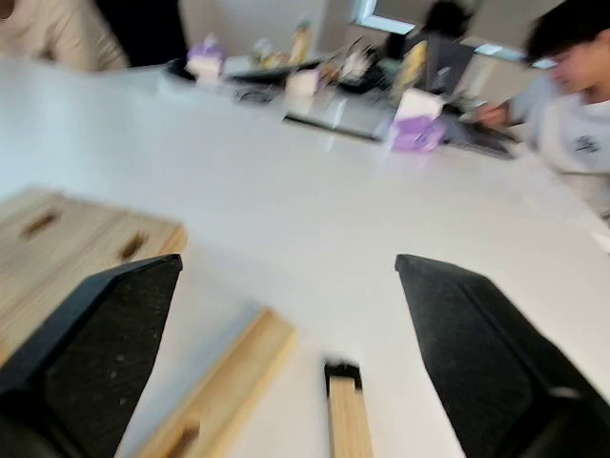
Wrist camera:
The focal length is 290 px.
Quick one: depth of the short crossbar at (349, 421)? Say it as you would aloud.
Sixteen centimetres.

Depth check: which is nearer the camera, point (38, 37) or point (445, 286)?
Point (445, 286).

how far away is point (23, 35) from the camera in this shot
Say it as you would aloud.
Eighty-one centimetres.

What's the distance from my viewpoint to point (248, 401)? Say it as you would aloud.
Seventeen centimetres.

